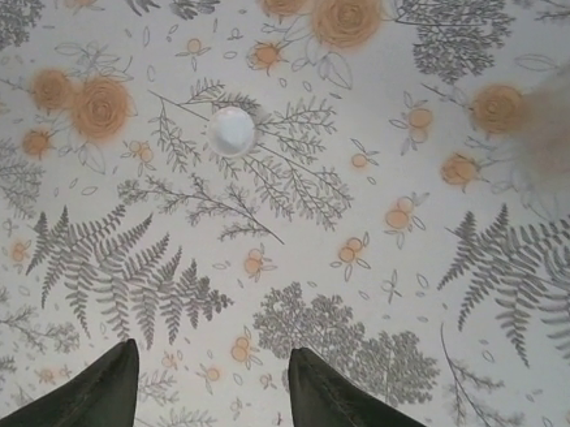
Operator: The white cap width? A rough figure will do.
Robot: 3cm.
